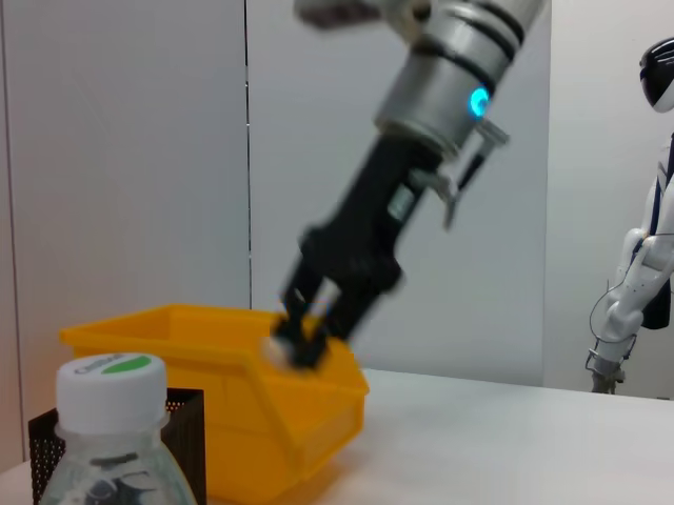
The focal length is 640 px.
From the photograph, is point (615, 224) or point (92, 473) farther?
point (615, 224)

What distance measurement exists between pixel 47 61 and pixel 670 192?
1.72 m

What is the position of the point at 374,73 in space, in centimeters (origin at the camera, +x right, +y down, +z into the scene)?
(5.9, -24.1, 84.9)

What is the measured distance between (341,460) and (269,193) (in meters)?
0.45

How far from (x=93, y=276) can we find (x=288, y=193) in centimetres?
33.8

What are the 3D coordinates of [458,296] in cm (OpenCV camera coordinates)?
(16.7, 5.3, 83.4)

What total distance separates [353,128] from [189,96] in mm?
220

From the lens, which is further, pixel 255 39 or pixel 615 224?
pixel 615 224

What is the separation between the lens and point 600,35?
232.7 cm

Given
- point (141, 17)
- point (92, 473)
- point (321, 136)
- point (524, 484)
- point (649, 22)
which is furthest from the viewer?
point (649, 22)

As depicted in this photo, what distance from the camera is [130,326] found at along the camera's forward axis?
0.58 meters

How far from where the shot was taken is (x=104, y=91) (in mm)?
647

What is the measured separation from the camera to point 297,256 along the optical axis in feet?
2.97

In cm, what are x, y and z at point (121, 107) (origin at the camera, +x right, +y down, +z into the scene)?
(-21.5, -15.3, 66.9)

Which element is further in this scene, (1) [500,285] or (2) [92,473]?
(1) [500,285]

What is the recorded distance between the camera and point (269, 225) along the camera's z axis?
3.006 feet

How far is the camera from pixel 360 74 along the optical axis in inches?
33.68

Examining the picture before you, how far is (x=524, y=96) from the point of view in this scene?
0.79 meters

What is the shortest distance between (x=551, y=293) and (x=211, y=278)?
6.337 feet

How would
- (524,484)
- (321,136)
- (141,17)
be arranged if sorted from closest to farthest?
1. (524,484)
2. (141,17)
3. (321,136)

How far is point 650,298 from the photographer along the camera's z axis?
1.80 metres

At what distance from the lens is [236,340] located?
1.987ft

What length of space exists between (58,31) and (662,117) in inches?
86.55
